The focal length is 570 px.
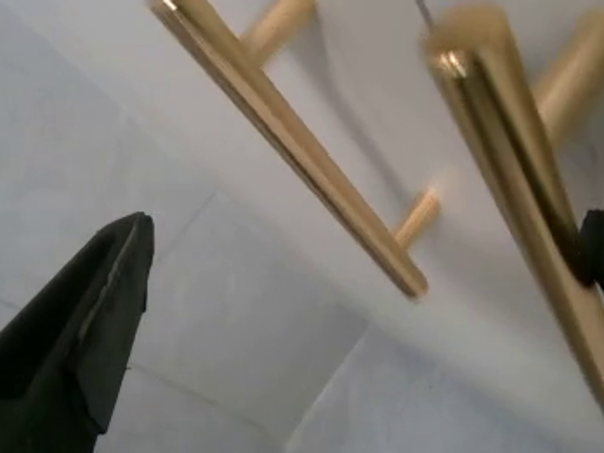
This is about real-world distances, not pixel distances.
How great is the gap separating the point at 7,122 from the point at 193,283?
279 millimetres

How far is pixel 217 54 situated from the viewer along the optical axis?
138mm

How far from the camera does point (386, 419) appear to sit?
80.8cm

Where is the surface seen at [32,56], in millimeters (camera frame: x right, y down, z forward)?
(-215, -136, 467)

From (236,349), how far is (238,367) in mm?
29

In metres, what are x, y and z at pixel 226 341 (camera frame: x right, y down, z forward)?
(-0.098, 0.150, 0.742)

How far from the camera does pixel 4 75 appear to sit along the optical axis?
0.46m

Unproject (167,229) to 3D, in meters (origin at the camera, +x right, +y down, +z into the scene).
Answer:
(-0.142, 0.004, 0.608)

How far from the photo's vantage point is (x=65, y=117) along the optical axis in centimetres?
49.9

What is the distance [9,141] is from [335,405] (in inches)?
23.22

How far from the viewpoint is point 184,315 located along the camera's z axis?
2.266ft

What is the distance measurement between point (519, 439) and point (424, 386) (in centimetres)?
14.9

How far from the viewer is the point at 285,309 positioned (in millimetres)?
781

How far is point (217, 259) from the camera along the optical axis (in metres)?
0.69

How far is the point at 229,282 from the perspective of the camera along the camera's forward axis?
710 mm

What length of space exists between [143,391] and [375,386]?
0.34 meters

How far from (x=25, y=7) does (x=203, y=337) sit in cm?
42.3

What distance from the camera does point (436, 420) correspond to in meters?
0.77
